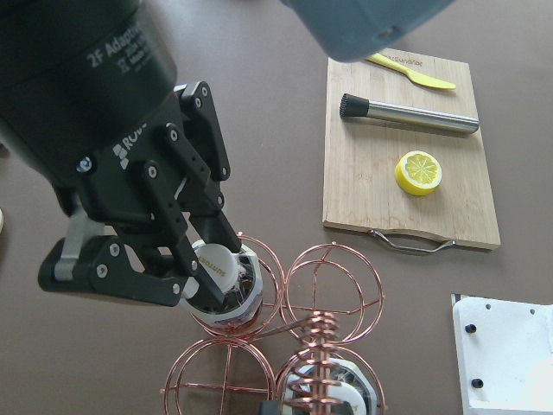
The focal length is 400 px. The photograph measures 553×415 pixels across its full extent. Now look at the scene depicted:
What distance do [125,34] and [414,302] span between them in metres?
0.445

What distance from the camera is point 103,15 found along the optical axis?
0.145 meters

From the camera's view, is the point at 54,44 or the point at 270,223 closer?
the point at 54,44

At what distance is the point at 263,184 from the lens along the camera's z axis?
0.531m

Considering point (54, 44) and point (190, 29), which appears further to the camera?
point (190, 29)

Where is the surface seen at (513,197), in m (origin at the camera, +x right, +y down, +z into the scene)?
(0.345, -0.018, 0.585)

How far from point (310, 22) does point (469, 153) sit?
505mm

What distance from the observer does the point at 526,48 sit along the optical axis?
29.06 inches

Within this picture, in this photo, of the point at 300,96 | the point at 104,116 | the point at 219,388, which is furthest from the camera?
the point at 300,96

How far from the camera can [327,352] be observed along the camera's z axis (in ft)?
1.031

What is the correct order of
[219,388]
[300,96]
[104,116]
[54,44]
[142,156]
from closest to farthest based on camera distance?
1. [54,44]
2. [104,116]
3. [142,156]
4. [219,388]
5. [300,96]

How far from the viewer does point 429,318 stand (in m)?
0.486

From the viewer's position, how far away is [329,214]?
0.507 metres

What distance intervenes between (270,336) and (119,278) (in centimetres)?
29.1

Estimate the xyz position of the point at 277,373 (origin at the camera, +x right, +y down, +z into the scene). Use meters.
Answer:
(0.001, 0.177, 0.433)

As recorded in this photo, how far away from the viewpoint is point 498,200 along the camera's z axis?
57.8 centimetres

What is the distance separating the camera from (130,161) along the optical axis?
0.634ft

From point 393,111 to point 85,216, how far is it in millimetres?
484

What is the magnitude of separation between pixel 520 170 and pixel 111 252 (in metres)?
0.621

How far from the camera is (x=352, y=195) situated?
20.65 inches

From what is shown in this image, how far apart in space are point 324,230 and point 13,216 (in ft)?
1.214

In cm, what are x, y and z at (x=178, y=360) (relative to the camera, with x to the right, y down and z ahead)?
(-10.4, 16.0, 42.5)
